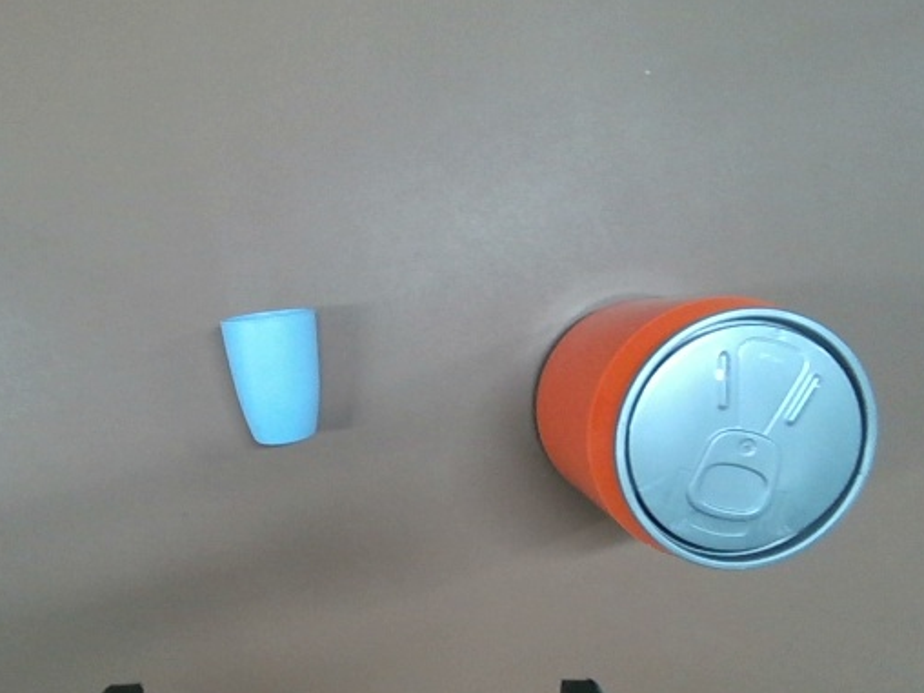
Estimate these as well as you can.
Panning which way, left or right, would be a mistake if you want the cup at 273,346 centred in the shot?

right

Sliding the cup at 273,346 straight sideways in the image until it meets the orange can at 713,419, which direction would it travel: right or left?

right

